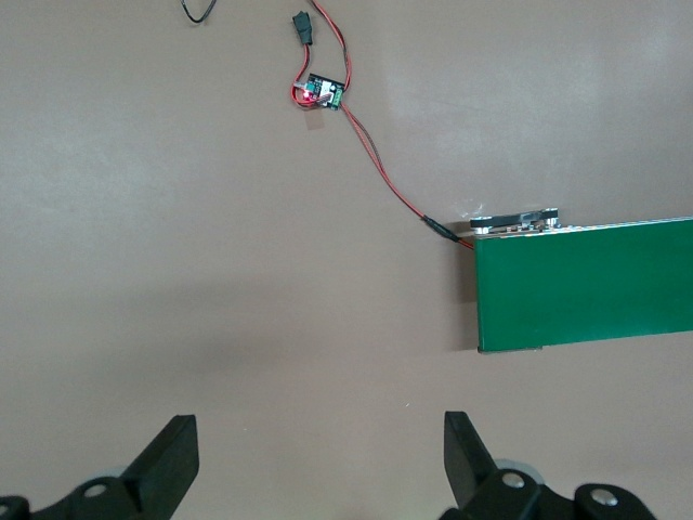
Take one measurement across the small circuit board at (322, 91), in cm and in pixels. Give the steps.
Real size: about 5.1 cm
Endpoints: (304, 85), (341, 98)
Size in pixels = sqrt((341 - 304)^2 + (98 - 85)^2) = 39 px
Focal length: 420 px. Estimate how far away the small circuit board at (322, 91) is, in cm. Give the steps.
Depth = focal length * real size / size in pixels = 420 * 5.1 / 39 = 54.9 cm
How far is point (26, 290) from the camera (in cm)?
60.5
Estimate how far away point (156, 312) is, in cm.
61.1
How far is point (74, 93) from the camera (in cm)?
56.1
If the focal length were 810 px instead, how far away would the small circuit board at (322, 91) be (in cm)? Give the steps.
Depth = focal length * real size / size in pixels = 810 * 5.1 / 39 = 105.9 cm
